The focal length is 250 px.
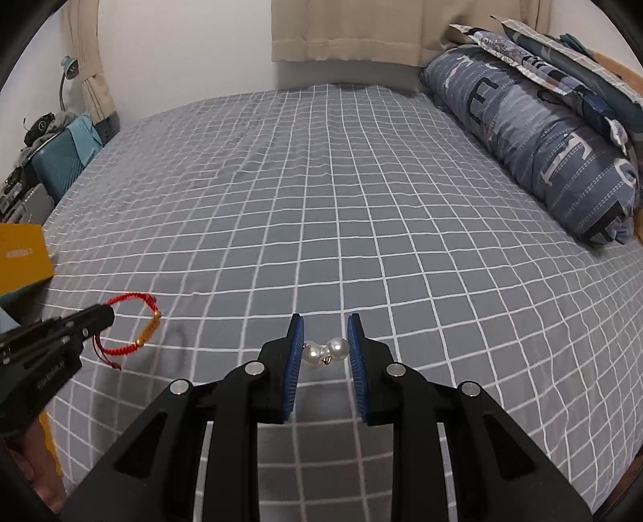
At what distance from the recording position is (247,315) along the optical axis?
24.5 cm

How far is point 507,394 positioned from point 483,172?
51.8cm

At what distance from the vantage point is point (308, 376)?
0.202 metres

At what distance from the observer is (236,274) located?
0.285 m

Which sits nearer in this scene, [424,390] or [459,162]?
[424,390]

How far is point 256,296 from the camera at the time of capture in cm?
26.3

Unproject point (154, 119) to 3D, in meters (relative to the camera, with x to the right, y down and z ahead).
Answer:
(-0.742, -0.607, 0.728)

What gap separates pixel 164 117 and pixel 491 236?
1.150 m

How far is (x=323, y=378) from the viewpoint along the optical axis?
20.1cm

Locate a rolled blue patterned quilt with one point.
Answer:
[543, 140]

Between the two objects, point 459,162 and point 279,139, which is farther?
point 279,139

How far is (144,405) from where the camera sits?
164 mm

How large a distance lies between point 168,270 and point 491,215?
52.7 cm

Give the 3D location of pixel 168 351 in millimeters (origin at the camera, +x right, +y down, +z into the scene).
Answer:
(-170, 95, 211)

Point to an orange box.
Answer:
(24, 256)

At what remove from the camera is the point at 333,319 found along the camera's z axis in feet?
0.796

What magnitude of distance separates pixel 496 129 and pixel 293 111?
610mm

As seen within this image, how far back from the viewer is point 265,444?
0.158 meters

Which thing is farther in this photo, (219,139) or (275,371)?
(219,139)
